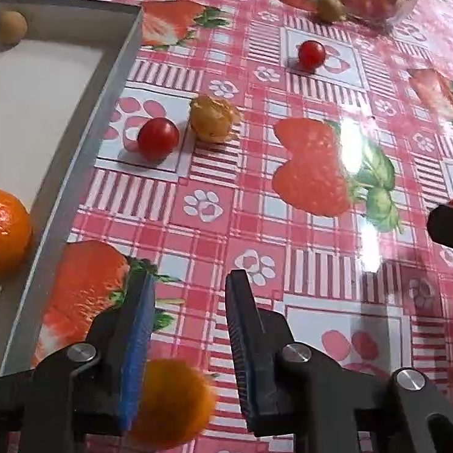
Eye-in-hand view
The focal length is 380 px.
Prompt: would the husked berry located at <214, 117> be more than 4 cm across
(yes/no)
Response: no

Prompt: Now determine: the brown fruit located at <331, 8> or the small orange located at <174, 402>, which is farther from the camera?
Response: the brown fruit

Prompt: How far away does the husked berry located at <214, 117> sit from the point where this was shot in centimetres?
Response: ~19.6 cm

